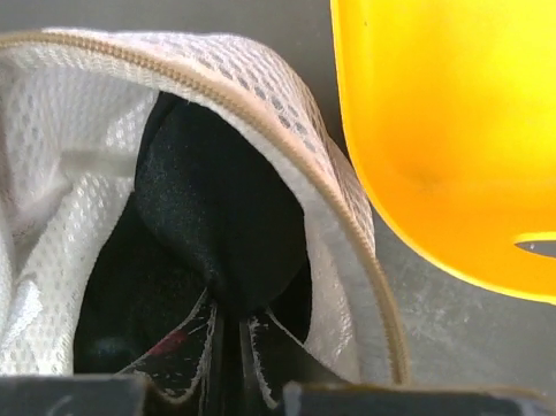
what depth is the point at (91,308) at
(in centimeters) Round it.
15 cm
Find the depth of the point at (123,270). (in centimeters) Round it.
16 cm
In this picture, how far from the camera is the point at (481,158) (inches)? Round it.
9 in
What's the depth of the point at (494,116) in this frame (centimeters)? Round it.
23 cm
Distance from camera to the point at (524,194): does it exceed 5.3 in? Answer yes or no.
Yes
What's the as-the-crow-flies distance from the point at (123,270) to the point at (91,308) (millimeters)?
17 mm
